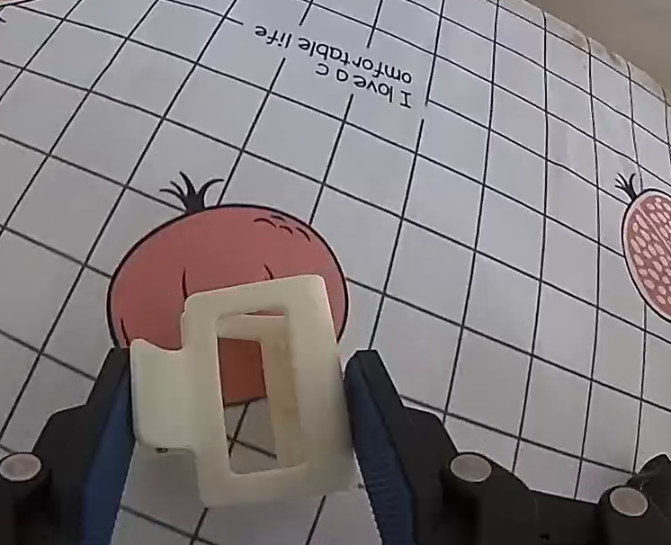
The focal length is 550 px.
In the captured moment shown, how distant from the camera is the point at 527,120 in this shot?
0.743ft

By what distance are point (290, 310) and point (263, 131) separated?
83mm

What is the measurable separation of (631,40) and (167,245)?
358mm

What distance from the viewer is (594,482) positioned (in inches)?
6.71

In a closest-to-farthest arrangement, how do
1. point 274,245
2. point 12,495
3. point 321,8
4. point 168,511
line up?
1. point 12,495
2. point 168,511
3. point 274,245
4. point 321,8

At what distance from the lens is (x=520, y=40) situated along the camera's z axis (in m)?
0.25

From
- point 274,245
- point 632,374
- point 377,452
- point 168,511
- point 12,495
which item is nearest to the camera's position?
point 12,495

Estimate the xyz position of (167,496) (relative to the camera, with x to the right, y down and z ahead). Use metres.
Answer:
(-0.042, 0.060, 0.132)

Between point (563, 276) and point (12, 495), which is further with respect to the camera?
point (563, 276)

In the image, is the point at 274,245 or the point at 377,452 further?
the point at 274,245

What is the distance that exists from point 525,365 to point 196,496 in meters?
0.11

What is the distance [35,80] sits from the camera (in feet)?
0.54

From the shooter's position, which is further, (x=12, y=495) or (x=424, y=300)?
(x=424, y=300)

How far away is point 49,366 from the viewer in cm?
13.5

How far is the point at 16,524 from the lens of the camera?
5.9cm

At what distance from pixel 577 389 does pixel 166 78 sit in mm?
184

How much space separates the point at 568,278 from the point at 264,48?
0.478 ft

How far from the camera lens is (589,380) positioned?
0.18 meters

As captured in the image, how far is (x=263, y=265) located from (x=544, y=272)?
105 mm

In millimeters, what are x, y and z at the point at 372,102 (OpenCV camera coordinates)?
(15, -64, 203)

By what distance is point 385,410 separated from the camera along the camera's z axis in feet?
0.32

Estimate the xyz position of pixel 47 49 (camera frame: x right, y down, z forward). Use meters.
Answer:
(-0.105, -0.082, 0.172)

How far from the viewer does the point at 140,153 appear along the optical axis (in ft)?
0.55
